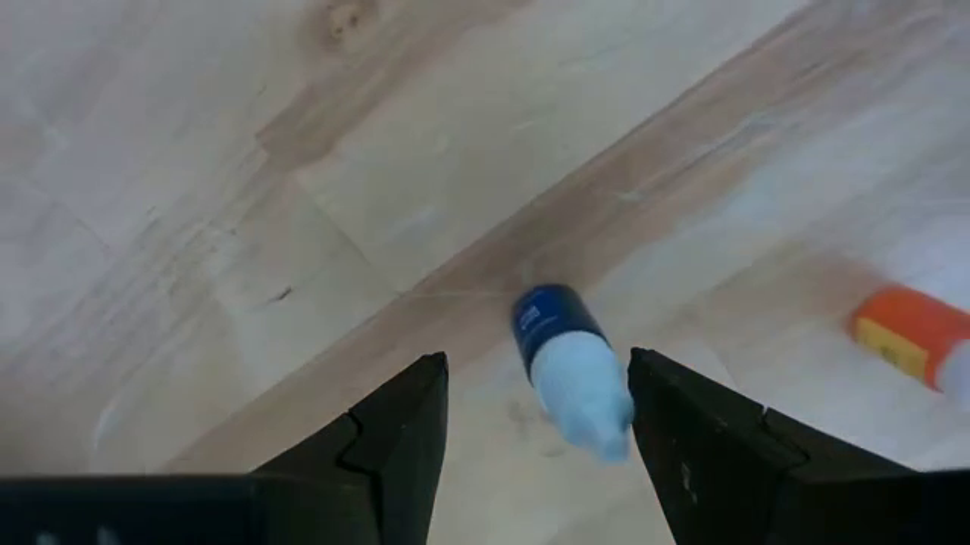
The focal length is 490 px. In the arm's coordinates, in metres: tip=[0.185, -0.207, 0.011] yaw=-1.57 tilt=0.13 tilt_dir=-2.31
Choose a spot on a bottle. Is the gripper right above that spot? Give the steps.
Bottle: at (573, 370)
Where the gripper would land: (534, 363)
Offset right in the image ≈ 0.006 m
Offset up in the image ≈ 0.005 m
Image right, in the arm's axes = (cos(yaw), sin(yaw)) = (cos(-1.57), sin(-1.57)) = (0.001, -1.000)
Image up, in the arm's axes = (-sin(yaw), cos(yaw)) = (1.000, 0.001)
Move = offset right * image right + offset up * image up = 0.006 * (0.001, -1.000) + 0.005 * (1.000, 0.001) = (0.005, -0.006) m
New position = tip + move = (0.185, -0.207) + (0.005, -0.006) = (0.190, -0.213) m
Length of the move = sqrt(0.005^2 + (-0.006)^2) = 0.008 m
Lined up (within 0.02 m)? 0.008 < 0.02, so yes
